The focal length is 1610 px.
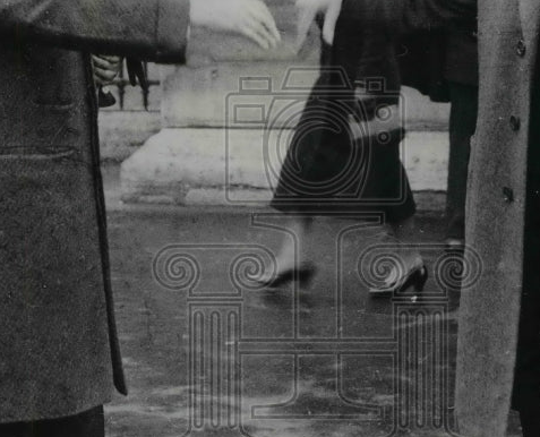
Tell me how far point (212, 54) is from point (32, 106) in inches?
16.6

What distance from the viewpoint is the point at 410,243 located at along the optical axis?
7.64 meters

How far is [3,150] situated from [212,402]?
6.93ft

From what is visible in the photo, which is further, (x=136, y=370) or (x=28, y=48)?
(x=136, y=370)

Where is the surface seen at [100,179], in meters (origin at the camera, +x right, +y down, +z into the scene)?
(-0.40, -0.09, 3.83)

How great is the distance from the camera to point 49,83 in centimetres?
364

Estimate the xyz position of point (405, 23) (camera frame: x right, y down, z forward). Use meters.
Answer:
(0.32, -0.47, 3.82)

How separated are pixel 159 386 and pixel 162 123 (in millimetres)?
4537

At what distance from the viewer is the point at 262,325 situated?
652cm

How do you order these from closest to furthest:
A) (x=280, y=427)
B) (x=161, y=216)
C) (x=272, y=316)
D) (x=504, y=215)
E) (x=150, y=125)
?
(x=504, y=215), (x=280, y=427), (x=272, y=316), (x=161, y=216), (x=150, y=125)

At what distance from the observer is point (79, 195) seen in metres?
3.73

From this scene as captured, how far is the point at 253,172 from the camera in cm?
929

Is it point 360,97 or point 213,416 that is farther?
point 360,97

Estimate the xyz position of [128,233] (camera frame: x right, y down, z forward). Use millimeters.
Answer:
(-751, 80, 8564)

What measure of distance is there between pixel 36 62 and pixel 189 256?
459 centimetres

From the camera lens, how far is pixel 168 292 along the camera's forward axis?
7183 mm

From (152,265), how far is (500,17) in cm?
442

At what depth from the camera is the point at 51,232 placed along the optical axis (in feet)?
12.1

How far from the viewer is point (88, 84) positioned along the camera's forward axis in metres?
3.79

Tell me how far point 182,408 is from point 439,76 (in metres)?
2.66

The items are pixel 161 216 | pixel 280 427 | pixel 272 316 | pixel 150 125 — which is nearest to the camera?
pixel 280 427

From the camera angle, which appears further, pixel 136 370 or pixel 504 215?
pixel 136 370

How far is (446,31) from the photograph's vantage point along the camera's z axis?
7261 mm
